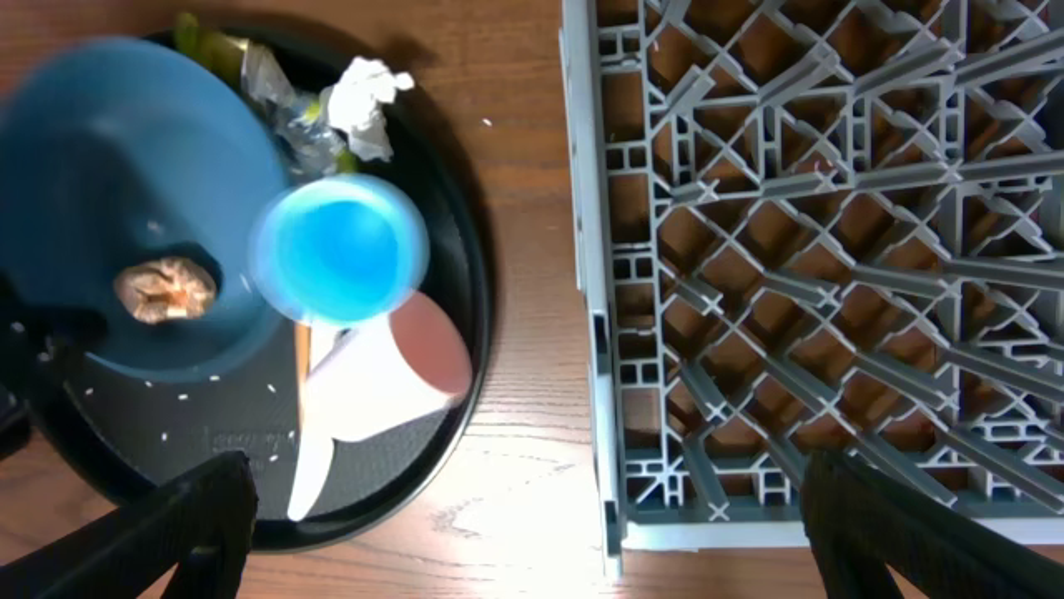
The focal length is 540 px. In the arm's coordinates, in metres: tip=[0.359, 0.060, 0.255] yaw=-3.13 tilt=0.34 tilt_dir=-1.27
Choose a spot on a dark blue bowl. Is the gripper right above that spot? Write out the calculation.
Dark blue bowl: pixel (142, 172)
Going straight down, the gripper lands at: (569, 308)
Gap right in the picture ≈ -0.298 m
Gap up in the picture ≈ 0.090 m
Picture right, in the arm's axes = (cos(yaw), sin(yaw)) = (cos(-3.13), sin(-3.13)) = (-1.000, -0.012)
Picture up, in the arm's axes = (-sin(yaw), cos(yaw)) = (0.012, -1.000)
Move = gap right · picture right + gap up · picture up = -0.298 · (-1.000, -0.012) + 0.090 · (0.012, -1.000) = (0.299, -0.086) m
Goal = tip + move = (0.359, 0.060) + (0.299, -0.086) = (0.658, -0.026) m
Length of the move = √(0.299² + (-0.086)²) = 0.311 m
Lined up (within 0.02 m)? 0.311 ≥ 0.02, so no
